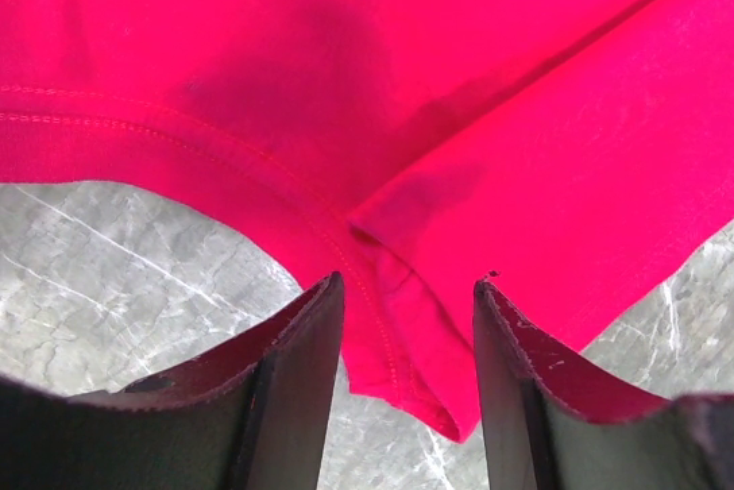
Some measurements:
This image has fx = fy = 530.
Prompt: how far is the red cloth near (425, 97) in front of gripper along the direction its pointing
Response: approximately 6.4 centimetres

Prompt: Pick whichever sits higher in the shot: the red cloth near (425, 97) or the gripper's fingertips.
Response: the red cloth near (425, 97)

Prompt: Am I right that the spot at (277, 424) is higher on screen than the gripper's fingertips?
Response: no

